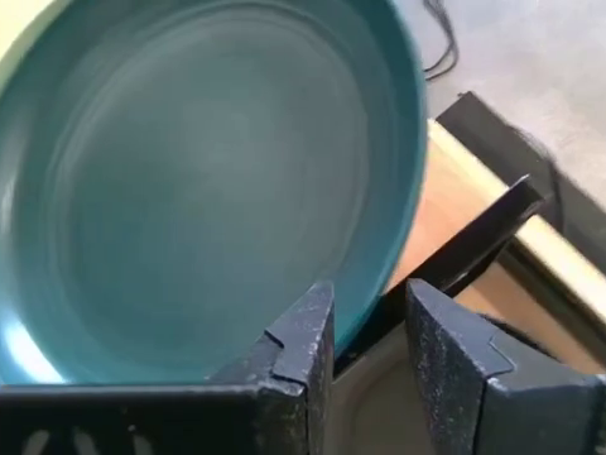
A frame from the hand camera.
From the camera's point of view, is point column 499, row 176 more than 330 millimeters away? Yes
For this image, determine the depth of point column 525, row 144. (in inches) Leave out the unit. 25.1
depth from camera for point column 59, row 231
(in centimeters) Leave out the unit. 19.5
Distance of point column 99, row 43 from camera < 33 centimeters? Yes
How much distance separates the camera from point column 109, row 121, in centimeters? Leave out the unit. 19.9
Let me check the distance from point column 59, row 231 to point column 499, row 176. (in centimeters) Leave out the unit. 61.9
